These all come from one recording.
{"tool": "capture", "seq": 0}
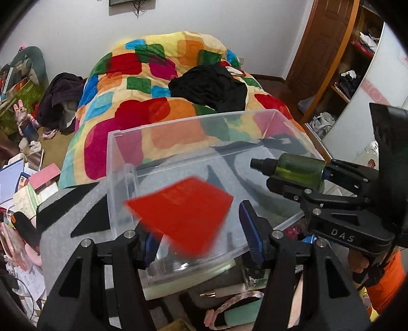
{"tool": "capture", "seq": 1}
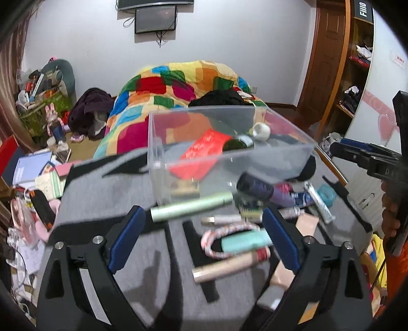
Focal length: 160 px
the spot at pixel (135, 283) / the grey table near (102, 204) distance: 5 inches
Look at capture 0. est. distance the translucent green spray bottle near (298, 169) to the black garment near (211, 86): 20 inches
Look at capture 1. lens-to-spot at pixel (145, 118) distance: 20 inches
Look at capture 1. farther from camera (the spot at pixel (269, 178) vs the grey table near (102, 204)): the spot at pixel (269, 178)
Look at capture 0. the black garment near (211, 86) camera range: 22 inches
